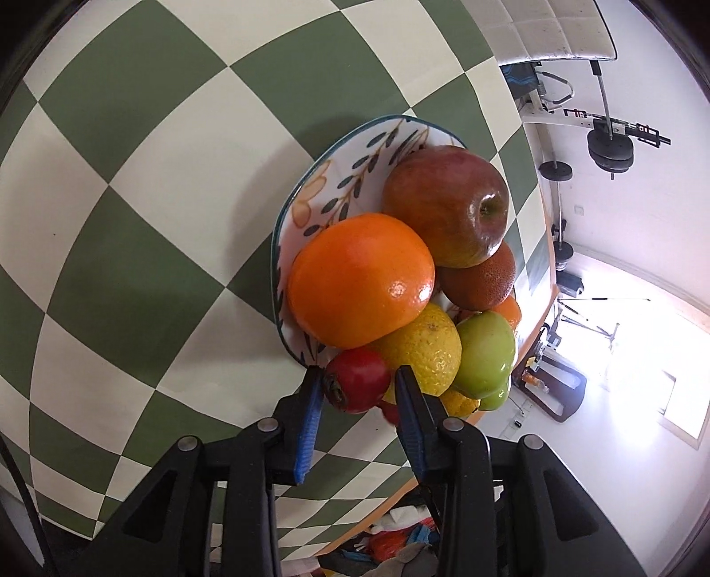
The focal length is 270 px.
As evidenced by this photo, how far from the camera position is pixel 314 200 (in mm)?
106

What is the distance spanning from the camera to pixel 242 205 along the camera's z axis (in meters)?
0.111

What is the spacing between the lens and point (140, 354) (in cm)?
10.5

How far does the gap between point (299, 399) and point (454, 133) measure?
0.191 meters

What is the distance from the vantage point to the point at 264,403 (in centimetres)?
15.9

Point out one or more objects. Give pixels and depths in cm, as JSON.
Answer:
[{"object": "bright orange", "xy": [360, 280], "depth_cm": 9.2}, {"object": "dark reddish-brown fruit", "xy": [482, 282], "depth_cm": 14.9}, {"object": "small red tomato", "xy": [357, 385], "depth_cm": 10.6}, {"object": "red apple", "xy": [446, 207], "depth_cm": 10.2}]

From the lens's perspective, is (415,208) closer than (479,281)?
Yes

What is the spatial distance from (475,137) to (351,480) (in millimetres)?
358

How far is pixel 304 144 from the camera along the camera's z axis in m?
0.114

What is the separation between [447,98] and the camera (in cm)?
14.4

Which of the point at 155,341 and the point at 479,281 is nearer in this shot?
the point at 155,341

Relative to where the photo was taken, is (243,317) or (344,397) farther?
(243,317)

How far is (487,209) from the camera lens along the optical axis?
106 millimetres

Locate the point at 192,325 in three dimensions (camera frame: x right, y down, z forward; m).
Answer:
(-0.082, 0.012, 0.118)

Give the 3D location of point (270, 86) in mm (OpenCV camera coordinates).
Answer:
(-40, -100, 93)

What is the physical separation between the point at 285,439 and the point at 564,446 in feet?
7.415

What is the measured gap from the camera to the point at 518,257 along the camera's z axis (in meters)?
0.271

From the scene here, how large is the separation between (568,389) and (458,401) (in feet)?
6.895
